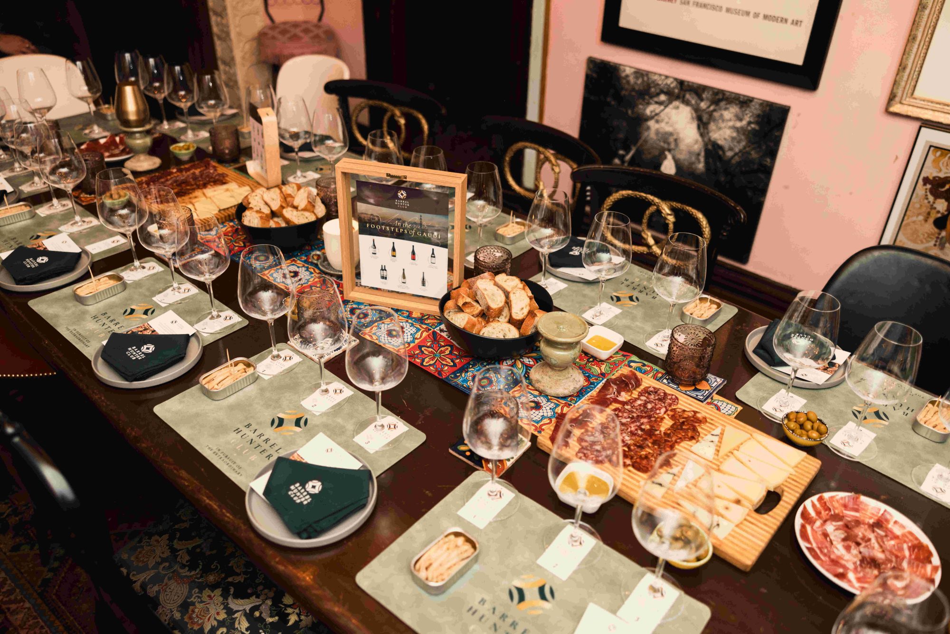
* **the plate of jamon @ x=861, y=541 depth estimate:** 4.6ft.
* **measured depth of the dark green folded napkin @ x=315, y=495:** 4.6ft.
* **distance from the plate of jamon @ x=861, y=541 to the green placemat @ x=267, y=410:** 3.1ft.
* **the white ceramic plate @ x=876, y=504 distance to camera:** 4.7ft.
